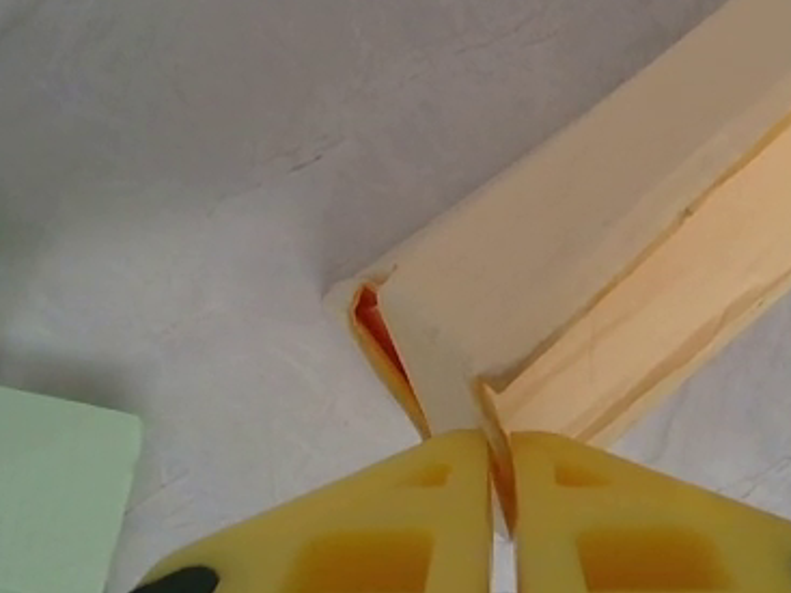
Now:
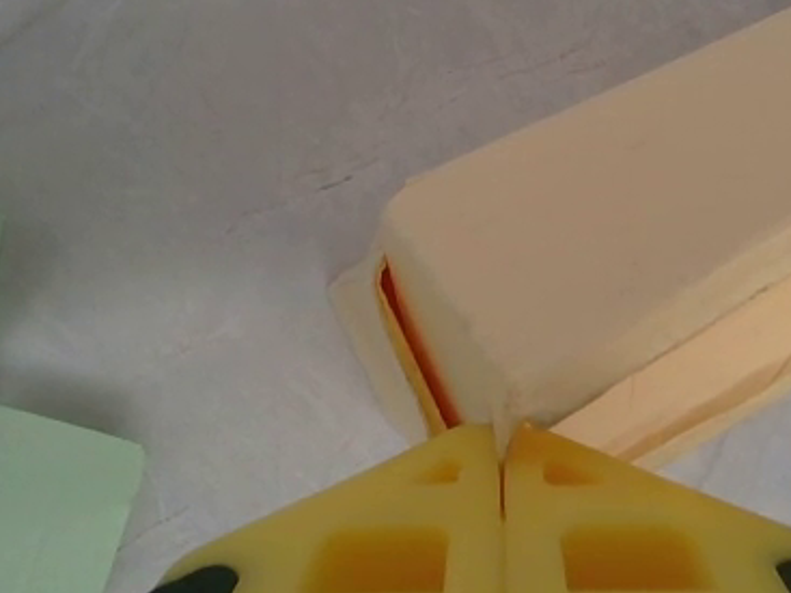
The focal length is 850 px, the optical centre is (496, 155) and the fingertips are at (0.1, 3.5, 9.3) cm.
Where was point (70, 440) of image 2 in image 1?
[72, 416]
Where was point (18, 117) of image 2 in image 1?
[2, 119]
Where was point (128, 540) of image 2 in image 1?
[134, 504]
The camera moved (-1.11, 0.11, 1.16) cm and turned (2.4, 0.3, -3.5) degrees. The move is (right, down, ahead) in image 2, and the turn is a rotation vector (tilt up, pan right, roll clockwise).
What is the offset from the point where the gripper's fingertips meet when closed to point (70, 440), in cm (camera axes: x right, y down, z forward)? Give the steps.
Same point in image 1: (72, 416)
Lens distortion: small
Without the rotation = (72, 416) rotated by (-2.4, -0.3, 3.5) degrees = (44, 429)
Parallax in x = 44 - 70 = -26 px
Pixels from centre = 44 - 496 = -452 px
Depth = (focal length · move right - pixels from centre · move ahead) / parallax = (850 · (-1.11) - (-452) · 1.16) / (-26) = (-943.5 - (-524.32)) / (-26) = -419.18 / (-26) = 16.1 cm
Right of the camera = (x - centre x) · depth / focal length = (70 - 496) · 16.1 / 850 = -8.1 cm
Down from the camera = (y - centre y) · depth / focal length = (440 - 155) · 16.1 / 850 = 5.4 cm
From the fingertips = (right, down, depth) - fingertips = (-8.1, 5.4, 16.1) - (0.1, 3.5, 9.3) = (-8.2, 1.9, 6.8) cm
Would the fingertips close on that exact spot? no
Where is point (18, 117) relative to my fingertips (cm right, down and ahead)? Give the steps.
Same point in image 1: (2, 119)
Lens distortion: small
Without the rotation = (2, 119) rotated by (-2.4, -0.3, 3.5) degrees = (-1, 124)
Parallax in x = -1 - 18 = -19 px
Pixels from centre = -1 - 496 = -497 px
Depth = (focal length · move right - pixels from centre · move ahead) / parallax = (850 · (-1.11) - (-497) · 1.16) / (-19) = (-943.5 - (-576.52)) / (-19) = -366.98 / (-19) = 19.3 cm
Right of the camera ≈ -11.0 cm
Down from the camera ≈ -0.9 cm
From the fingertips = (right, down, depth) - fingertips = (-11.0, -0.9, 19.3) - (0.1, 3.5, 9.3) = (-11.1, -4.4, 10.0) cm
Would the fingertips close on that exact spot? no
